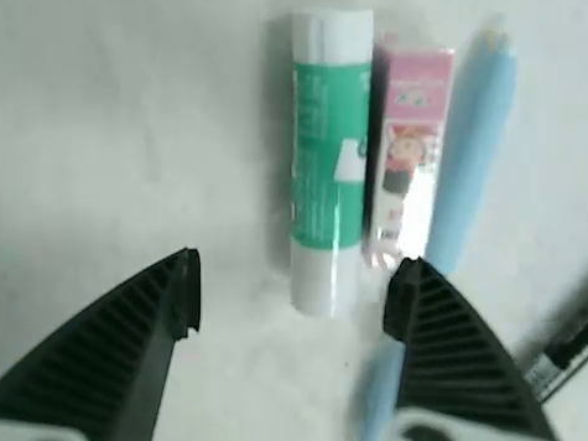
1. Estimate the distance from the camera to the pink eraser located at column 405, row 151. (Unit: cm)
The depth is 15.5 cm.
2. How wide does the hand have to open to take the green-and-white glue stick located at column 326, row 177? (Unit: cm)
Something like 2.0 cm.
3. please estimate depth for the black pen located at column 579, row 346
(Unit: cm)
The depth is 17.9 cm.
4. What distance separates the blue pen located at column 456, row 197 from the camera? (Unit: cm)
Somewhere near 16.6 cm.
